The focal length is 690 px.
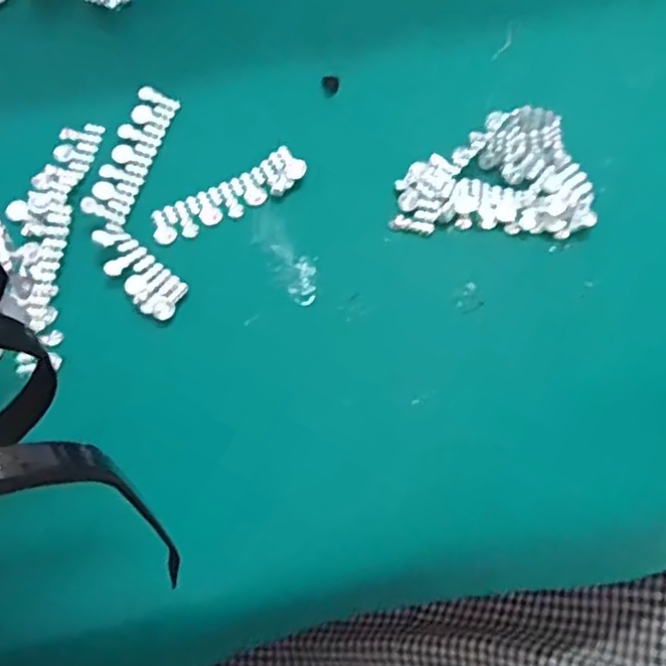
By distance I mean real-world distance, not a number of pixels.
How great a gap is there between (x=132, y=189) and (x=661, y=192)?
0.266m

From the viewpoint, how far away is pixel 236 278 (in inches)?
12.91

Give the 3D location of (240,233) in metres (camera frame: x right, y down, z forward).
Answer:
(-0.045, -0.048, 0.335)

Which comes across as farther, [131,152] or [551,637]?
[551,637]

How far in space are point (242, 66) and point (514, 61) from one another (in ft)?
0.479

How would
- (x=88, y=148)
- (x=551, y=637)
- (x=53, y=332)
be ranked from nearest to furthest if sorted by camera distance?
(x=53, y=332) < (x=88, y=148) < (x=551, y=637)

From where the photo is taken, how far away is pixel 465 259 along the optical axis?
334 mm

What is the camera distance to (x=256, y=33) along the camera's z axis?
379 millimetres

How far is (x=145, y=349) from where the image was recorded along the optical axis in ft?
1.034

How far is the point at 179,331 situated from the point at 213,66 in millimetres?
151

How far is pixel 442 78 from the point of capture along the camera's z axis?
361 millimetres

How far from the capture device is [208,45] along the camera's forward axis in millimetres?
373

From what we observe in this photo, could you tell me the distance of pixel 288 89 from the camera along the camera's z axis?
36.6 cm

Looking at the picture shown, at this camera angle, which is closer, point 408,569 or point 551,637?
point 408,569

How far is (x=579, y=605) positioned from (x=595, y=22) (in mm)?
339

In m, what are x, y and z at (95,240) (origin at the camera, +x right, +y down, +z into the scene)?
(-0.112, -0.043, 0.323)

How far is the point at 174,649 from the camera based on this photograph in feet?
1.025

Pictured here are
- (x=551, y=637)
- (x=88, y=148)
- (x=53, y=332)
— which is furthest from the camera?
(x=551, y=637)

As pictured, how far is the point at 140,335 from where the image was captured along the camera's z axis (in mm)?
317

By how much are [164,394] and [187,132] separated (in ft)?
0.454

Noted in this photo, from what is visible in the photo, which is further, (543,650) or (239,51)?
(543,650)

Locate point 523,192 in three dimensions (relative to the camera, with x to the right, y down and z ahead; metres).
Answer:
(0.094, -0.069, 0.337)
